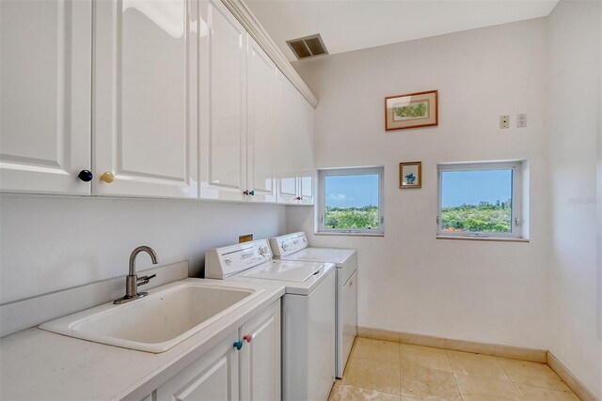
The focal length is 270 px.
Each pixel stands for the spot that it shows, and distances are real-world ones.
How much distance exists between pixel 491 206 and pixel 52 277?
2926 millimetres

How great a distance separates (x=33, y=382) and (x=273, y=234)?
6.51ft

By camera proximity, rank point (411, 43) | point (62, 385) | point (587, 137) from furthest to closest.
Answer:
1. point (411, 43)
2. point (587, 137)
3. point (62, 385)

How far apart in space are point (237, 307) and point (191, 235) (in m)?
0.71

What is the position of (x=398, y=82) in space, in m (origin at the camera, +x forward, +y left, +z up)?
(2.50, -0.90, 1.09)

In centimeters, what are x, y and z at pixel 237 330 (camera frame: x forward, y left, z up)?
(99, 23, -47)

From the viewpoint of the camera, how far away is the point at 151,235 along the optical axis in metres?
1.37

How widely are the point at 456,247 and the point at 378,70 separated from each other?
5.75ft

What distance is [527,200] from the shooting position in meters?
2.20

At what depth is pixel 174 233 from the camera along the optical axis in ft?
4.94

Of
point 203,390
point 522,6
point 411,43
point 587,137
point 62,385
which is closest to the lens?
point 62,385

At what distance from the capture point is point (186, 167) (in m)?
1.12

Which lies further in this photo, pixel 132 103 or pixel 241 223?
pixel 241 223

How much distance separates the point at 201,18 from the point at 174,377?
53.9 inches

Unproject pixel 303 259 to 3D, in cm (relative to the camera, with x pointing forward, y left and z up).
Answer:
(209, -2, -46)

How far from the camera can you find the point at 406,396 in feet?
5.81

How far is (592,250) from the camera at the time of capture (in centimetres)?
165

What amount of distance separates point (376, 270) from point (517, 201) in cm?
133

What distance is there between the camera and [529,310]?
217 cm

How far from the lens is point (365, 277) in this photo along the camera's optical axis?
2549 millimetres

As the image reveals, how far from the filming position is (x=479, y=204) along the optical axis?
7.86 feet

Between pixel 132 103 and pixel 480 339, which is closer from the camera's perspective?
pixel 132 103

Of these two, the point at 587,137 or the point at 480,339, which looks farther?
the point at 480,339
